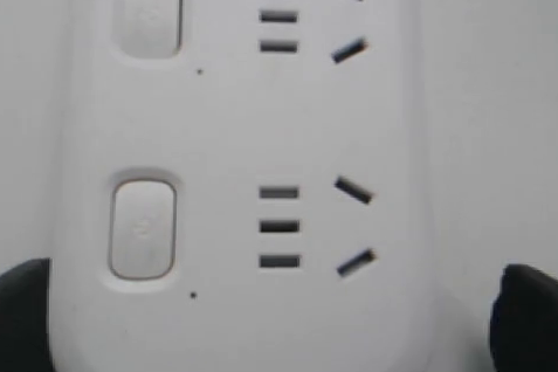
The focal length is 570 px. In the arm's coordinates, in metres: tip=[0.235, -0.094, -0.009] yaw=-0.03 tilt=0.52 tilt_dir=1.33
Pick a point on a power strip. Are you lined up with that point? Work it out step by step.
Power strip: pixel (242, 273)
Where the gripper would land: (280, 329)
Gap right in the image ≈ -0.009 m
Gap up in the image ≈ 0.012 m
Image right, in the arm's axes = (cos(yaw), sin(yaw)) = (cos(-0.03), sin(-0.03)) = (1.000, -0.030)
Image up, in the arm's axes = (-sin(yaw), cos(yaw)) = (0.030, 1.000)
Move = gap right · image right + gap up · image up = -0.009 · (1.000, -0.030) + 0.012 · (0.030, 1.000) = (-0.009, 0.012) m
New position = tip + move = (0.235, -0.094) + (-0.009, 0.012) = (0.226, -0.082) m
Length of the move = √((-0.009)² + 0.012²) = 0.015 m
Lined up (within 0.02 m)? 0.015 < 0.02, so yes
